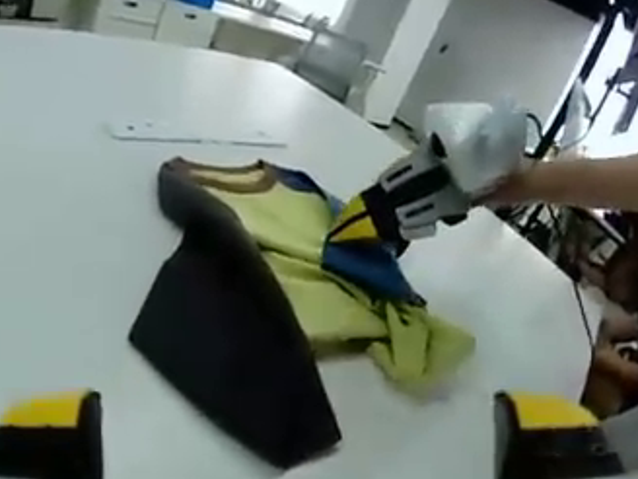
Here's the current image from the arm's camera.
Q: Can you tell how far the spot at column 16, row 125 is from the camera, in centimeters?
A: 37.4 centimeters.
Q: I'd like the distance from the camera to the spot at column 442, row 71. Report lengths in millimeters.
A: 5006 millimeters.
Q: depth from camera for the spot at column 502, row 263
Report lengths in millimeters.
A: 655 millimeters.
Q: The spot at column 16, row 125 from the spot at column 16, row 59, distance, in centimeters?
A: 29.3 centimeters.
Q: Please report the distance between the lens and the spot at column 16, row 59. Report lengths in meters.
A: 0.525 meters.
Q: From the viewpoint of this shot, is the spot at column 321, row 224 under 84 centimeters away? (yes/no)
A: Yes.
